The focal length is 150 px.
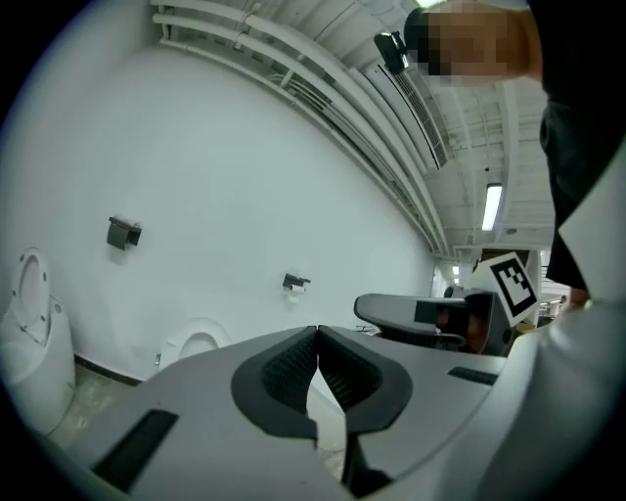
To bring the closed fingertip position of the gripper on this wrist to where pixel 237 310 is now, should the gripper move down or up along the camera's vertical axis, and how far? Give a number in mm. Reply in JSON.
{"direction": "down", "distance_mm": 325}

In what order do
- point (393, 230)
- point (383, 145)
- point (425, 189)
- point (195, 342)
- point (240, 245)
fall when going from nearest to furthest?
point (195, 342) → point (240, 245) → point (383, 145) → point (425, 189) → point (393, 230)

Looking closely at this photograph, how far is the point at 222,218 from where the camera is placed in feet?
2.590

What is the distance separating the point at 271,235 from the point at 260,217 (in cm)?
13.7

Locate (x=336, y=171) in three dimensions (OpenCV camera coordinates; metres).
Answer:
(0.212, -0.764, 1.304)

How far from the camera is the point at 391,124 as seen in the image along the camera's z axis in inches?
40.46

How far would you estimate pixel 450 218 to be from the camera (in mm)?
2246

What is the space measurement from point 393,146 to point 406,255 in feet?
5.592

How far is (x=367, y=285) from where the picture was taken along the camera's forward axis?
159.9 centimetres

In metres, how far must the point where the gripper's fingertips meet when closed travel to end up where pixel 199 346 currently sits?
0.735

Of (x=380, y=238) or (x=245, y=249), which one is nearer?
(x=245, y=249)

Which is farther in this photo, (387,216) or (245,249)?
(387,216)

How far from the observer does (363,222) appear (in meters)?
1.530

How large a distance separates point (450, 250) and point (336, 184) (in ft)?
11.124

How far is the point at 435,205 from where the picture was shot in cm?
217.0

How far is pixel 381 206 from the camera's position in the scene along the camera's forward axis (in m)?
1.754

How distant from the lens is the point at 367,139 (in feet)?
4.094

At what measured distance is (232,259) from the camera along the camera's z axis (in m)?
0.833

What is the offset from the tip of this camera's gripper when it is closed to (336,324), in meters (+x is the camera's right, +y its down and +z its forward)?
(0.208, 0.653, 1.235)

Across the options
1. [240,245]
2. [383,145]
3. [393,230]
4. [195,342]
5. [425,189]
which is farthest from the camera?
[393,230]

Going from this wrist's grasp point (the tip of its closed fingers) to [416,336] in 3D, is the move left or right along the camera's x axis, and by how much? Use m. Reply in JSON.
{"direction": "right", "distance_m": 0.081}

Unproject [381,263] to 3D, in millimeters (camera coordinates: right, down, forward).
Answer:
(846, 151, 1765)

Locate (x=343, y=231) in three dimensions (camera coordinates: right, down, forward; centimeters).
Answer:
(27.3, -19.0, 136.2)

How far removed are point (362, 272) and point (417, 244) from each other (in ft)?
5.986

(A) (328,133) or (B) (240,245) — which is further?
(A) (328,133)

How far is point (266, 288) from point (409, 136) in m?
1.878

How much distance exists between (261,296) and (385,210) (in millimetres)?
1772
